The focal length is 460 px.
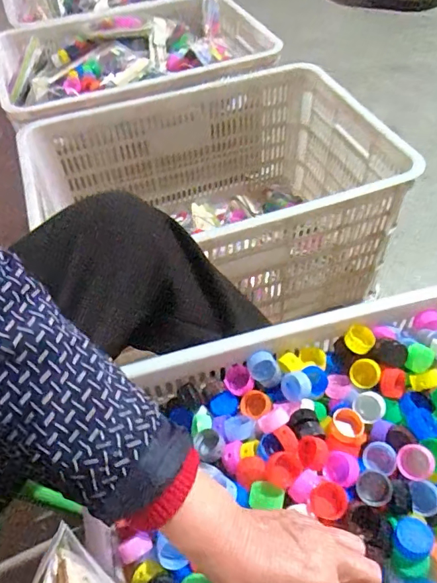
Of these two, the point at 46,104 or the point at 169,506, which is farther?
the point at 46,104

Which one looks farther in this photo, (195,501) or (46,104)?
(46,104)

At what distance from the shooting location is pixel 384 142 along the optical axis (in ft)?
2.58

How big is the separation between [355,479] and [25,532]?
516 millimetres

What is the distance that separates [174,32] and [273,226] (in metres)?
0.68

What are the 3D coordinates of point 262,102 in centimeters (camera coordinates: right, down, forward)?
(9.4, -40.4, 98.4)

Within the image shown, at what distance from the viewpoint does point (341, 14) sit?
179.2 centimetres

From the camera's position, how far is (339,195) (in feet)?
2.18

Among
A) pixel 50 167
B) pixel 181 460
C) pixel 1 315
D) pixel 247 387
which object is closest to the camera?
pixel 1 315

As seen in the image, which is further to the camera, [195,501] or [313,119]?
[313,119]

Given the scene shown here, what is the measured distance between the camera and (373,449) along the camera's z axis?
47.0 centimetres

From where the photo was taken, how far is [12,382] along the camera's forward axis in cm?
29.9

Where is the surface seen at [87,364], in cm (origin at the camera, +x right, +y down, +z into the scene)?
(-9.3, 5.2, 32.6)

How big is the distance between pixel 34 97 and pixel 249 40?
529mm

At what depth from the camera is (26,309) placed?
315 millimetres

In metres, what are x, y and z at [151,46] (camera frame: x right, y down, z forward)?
(-0.149, -0.542, 1.020)

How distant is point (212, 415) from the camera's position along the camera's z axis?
0.53m

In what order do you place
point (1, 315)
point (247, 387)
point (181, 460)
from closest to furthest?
point (1, 315)
point (181, 460)
point (247, 387)

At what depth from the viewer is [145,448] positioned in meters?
0.32

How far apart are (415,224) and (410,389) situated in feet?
2.09

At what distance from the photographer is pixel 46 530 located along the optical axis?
70.2 cm

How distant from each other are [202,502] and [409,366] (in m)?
0.31

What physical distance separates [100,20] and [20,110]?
37.8cm
